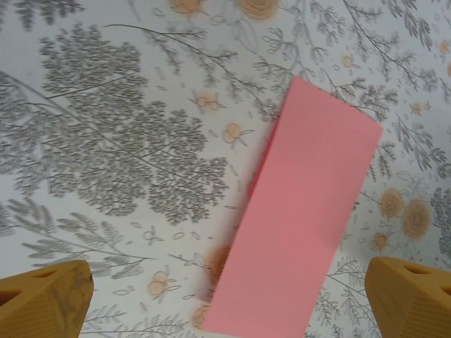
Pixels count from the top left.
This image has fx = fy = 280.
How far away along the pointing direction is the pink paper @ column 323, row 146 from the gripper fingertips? 0.143 metres
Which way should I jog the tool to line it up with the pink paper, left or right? right
